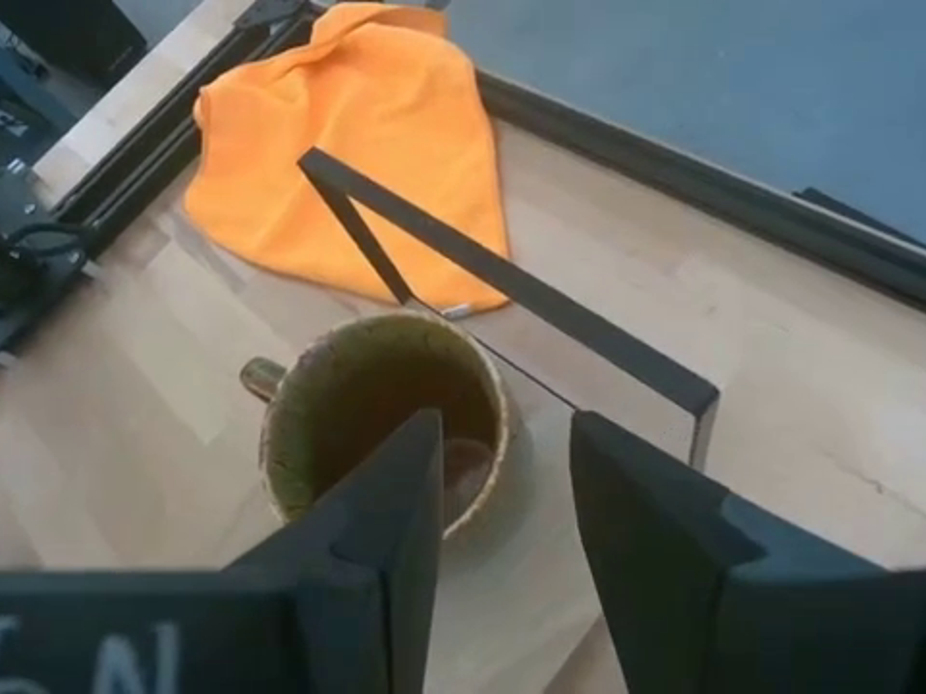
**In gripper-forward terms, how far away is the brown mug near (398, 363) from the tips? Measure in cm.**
I'd say 16.0 centimetres.

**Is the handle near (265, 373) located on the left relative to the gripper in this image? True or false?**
True.

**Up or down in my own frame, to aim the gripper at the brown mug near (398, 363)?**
It's down in the gripper's frame.

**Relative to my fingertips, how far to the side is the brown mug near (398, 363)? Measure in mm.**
Something like 34 millimetres to the left.

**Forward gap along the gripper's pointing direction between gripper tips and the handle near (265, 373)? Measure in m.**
0.164 metres.

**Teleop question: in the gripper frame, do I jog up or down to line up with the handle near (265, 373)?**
Shift down.

